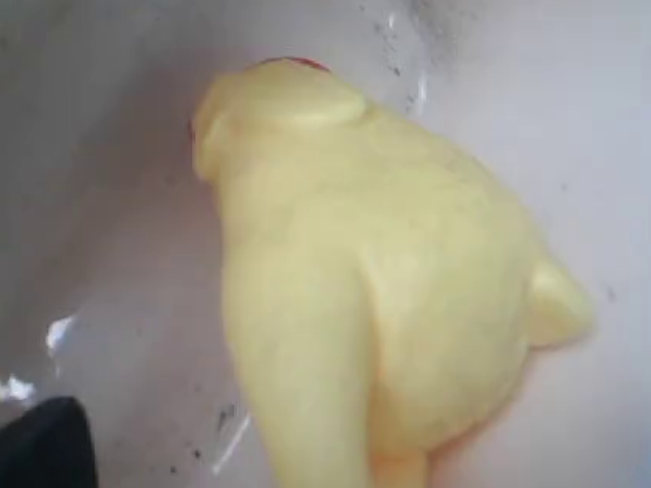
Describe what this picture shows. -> A pale yellow, rubbery-looking toy shaped like a chicken lies on a glossy, whitish surface with dark specks, and something black is at the lower left edge.
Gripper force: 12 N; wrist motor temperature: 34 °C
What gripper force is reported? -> 12 N
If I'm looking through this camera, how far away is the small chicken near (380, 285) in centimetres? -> Approx. 17.8cm.
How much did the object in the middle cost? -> The photo can't show that.
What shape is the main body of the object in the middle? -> Rounded and plump
